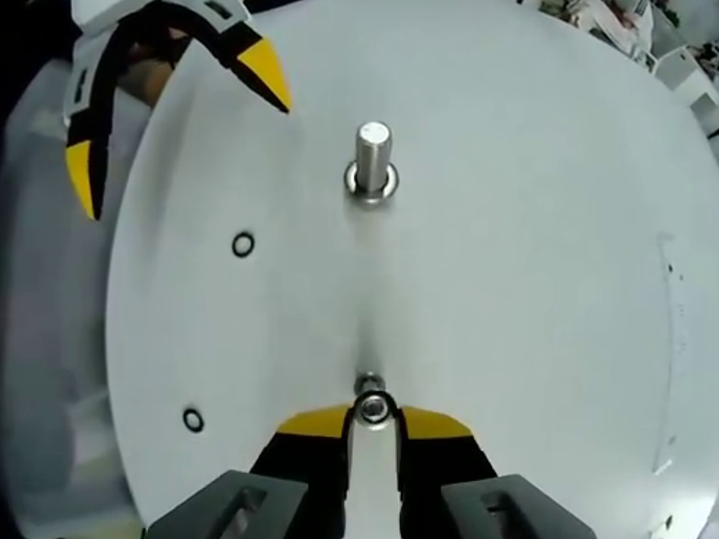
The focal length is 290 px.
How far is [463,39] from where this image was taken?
9.85 inches

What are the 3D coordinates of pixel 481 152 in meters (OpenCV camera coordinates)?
(0.099, -0.096, 0.212)

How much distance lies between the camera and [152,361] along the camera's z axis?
6.95 inches

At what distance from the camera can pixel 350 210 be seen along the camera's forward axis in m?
0.200

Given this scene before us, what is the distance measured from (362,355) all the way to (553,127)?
0.280 metres

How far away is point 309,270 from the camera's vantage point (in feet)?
0.626

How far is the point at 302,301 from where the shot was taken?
186mm

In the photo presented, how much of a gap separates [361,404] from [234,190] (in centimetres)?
17.5

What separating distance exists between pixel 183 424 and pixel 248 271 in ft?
0.420

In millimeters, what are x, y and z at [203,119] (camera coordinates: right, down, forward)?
(-145, -142, 222)

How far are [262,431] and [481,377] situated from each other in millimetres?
152

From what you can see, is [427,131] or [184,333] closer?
[184,333]

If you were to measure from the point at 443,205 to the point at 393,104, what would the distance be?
0.335ft

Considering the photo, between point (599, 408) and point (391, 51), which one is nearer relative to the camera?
point (599, 408)

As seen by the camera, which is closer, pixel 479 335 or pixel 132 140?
pixel 479 335

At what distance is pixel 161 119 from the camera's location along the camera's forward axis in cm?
22.6

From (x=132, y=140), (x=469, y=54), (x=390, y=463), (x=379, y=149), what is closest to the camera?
(x=379, y=149)

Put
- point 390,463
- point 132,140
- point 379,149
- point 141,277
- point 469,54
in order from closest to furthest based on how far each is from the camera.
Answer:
point 379,149 < point 390,463 < point 141,277 < point 132,140 < point 469,54

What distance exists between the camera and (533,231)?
198 mm

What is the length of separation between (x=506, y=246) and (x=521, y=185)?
0.058 meters

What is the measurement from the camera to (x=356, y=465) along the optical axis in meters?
0.163

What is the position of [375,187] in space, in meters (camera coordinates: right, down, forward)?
(0.010, -0.052, 0.181)

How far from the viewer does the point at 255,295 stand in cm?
18.7
